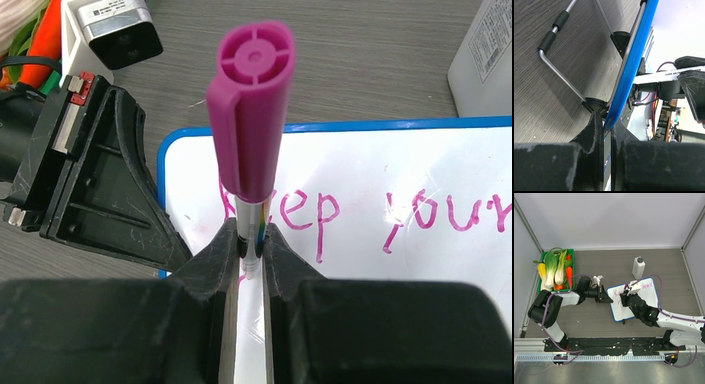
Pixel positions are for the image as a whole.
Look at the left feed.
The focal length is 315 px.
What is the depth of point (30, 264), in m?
0.331
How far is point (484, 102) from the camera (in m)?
0.265
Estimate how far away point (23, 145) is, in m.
0.177
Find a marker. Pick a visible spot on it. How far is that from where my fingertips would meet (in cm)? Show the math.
Where the fingertips would meet: at (250, 230), depth ≈ 14.9 cm
Marker: at (252, 104), depth ≈ 4.9 cm
Ahead = object depth − fingertip depth = 4.9 − 14.9 = -10.0 cm
Right of the fingertips ≈ 0.2 cm
Down from the fingertips ≈ -3.2 cm
Distance = √(ahead² + right² + down²) = √((-10.0)² + 0.2² + (-3.2)²) = 10.5 cm
